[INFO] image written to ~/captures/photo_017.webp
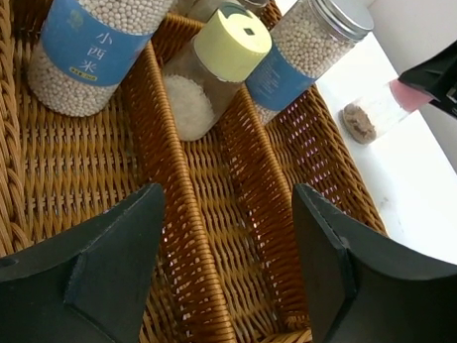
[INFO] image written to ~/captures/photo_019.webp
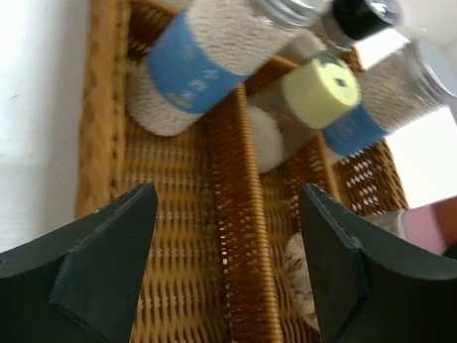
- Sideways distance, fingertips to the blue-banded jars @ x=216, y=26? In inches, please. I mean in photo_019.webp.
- 0.3 inches left.
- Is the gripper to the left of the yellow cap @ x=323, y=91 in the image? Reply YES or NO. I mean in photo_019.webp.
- YES.
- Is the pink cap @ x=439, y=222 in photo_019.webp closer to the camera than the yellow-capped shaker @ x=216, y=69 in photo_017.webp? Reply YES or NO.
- YES.
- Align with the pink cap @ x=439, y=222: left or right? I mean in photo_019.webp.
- Right.
